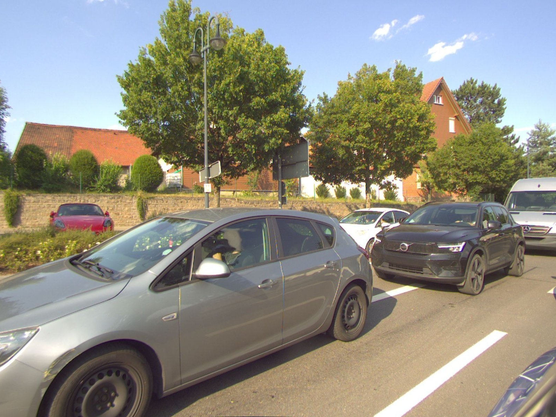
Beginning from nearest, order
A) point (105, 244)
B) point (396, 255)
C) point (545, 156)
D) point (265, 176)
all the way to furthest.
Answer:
point (105, 244), point (396, 255), point (265, 176), point (545, 156)

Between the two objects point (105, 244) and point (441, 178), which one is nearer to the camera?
point (105, 244)

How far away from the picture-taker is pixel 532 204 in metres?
13.4

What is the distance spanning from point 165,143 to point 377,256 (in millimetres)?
9516

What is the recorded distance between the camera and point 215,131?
15069 millimetres

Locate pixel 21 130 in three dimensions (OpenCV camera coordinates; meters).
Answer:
(-27.94, -8.23, 35.56)

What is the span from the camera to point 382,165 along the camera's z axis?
59.5 feet

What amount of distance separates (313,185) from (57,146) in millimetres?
27225

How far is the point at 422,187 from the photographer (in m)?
36.4

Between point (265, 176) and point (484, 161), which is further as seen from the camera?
point (265, 176)

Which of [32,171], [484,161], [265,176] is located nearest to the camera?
[32,171]

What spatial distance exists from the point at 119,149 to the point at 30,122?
10.8 meters

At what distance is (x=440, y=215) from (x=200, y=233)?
723cm

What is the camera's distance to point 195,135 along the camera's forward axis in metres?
12.8

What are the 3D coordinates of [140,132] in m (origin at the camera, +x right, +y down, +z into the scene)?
(-5.35, -2.82, 13.01)

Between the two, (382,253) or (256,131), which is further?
(256,131)

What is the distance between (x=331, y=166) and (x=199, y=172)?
31.0ft

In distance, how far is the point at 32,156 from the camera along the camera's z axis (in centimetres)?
1900

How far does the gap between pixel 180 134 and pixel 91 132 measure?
33767 millimetres

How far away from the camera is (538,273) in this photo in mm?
8315

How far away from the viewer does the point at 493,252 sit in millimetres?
6749

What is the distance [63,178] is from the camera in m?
20.5

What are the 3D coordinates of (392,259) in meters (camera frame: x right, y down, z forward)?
(2.11, 0.91, 6.60)
